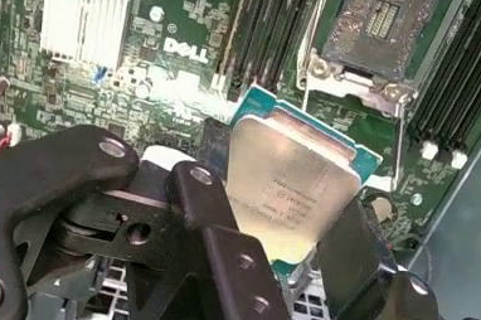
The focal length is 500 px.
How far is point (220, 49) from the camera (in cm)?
29.0
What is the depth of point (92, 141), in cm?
10.1
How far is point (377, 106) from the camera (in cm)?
29.2
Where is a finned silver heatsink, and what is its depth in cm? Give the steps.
Location: (86, 18)
Edges: (43, 15), (125, 30)
Size in the image = sqrt((125 - 43)**2 + (30 - 15)**2) = 83 px
True size ~ 4.5 cm
Distance = focal length * true size / size in the image = 500 * 4.5 / 83 = 27.1 cm
